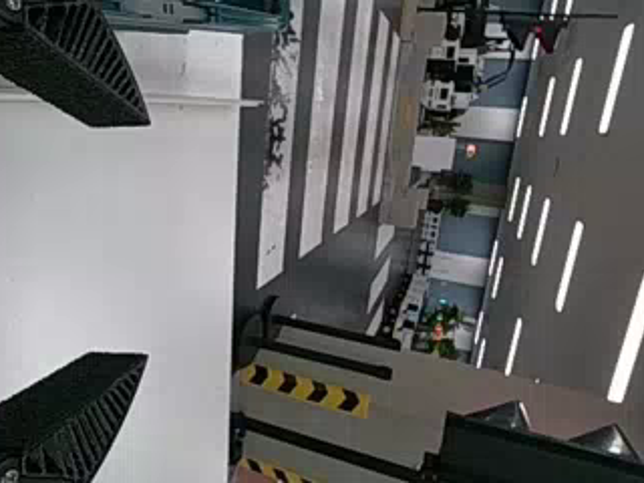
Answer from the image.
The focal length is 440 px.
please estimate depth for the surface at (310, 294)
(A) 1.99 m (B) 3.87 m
B
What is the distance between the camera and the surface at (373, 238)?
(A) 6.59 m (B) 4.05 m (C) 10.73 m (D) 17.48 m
A
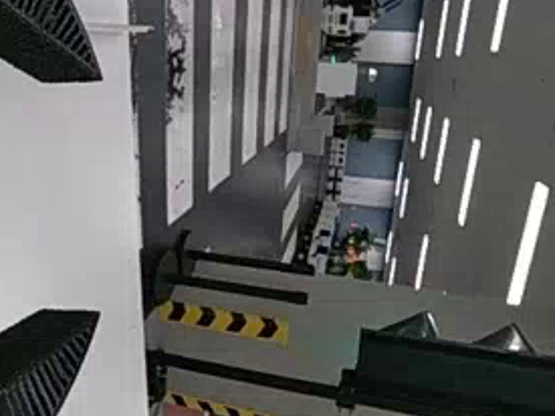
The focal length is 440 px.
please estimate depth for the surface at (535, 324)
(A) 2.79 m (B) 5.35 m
A
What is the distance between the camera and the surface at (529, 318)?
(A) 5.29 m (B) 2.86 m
B
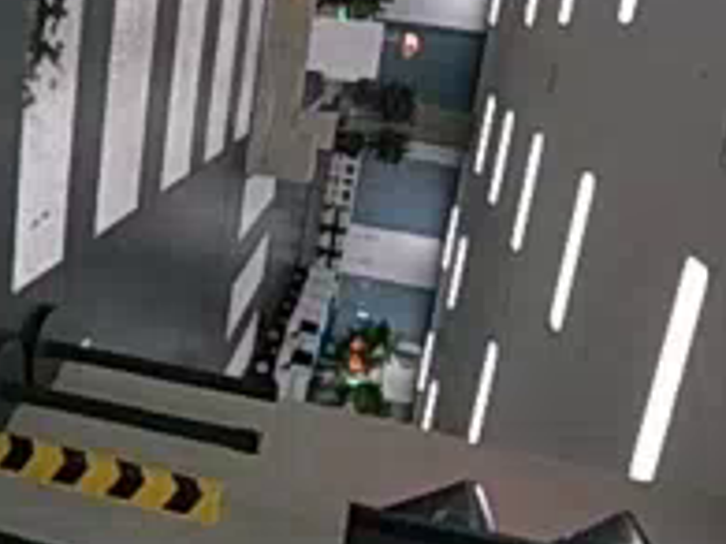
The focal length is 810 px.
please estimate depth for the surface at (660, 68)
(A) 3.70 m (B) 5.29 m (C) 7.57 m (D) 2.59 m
B
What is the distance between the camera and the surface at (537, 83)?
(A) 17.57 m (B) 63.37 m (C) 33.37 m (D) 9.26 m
D
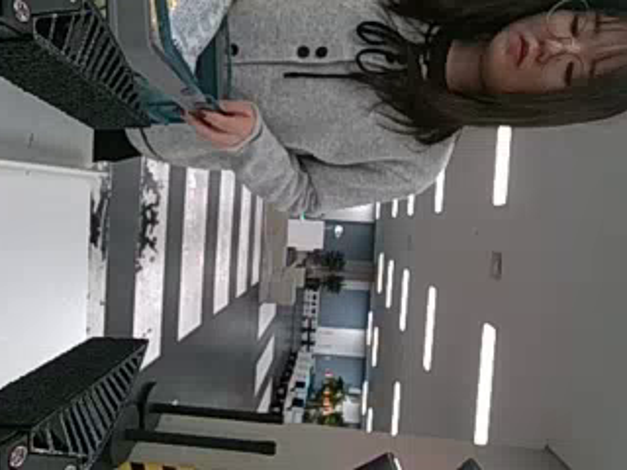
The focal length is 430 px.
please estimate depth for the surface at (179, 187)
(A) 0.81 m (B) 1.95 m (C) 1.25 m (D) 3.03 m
D
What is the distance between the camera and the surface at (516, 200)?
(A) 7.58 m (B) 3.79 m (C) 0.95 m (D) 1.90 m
B
